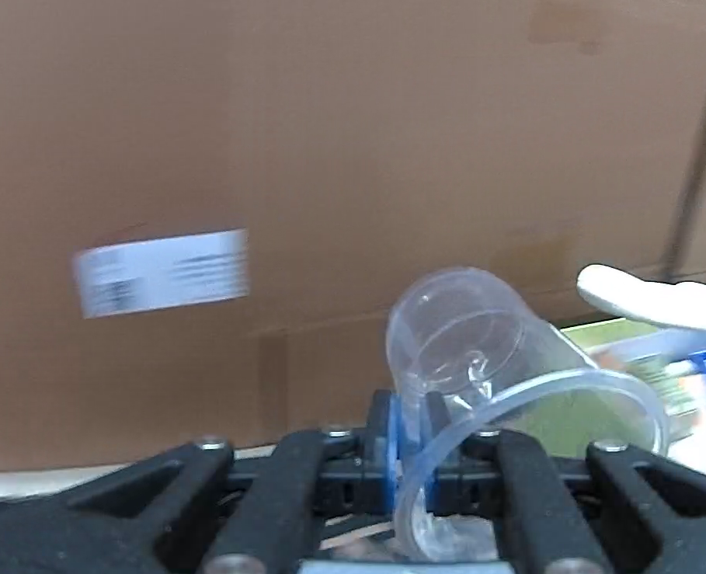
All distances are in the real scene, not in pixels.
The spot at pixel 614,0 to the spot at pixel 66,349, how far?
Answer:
Approx. 0.39 meters
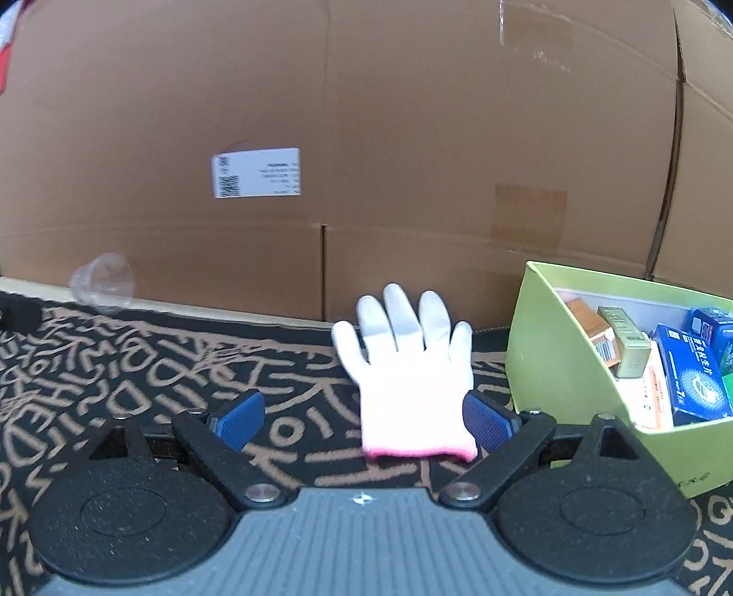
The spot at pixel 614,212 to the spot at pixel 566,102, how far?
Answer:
Approx. 0.11 meters
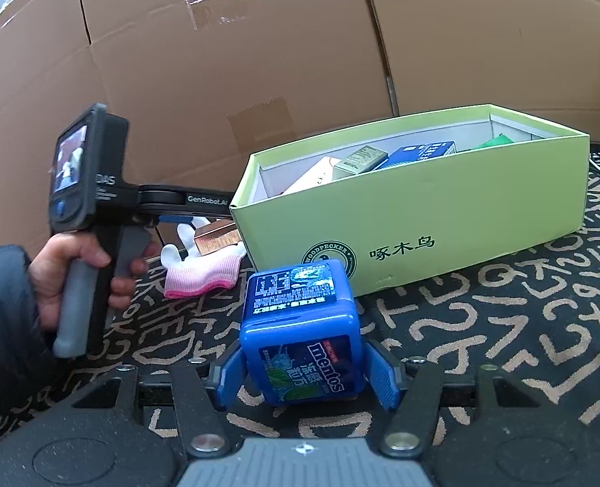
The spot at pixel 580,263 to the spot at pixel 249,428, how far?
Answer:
Approx. 0.26 meters
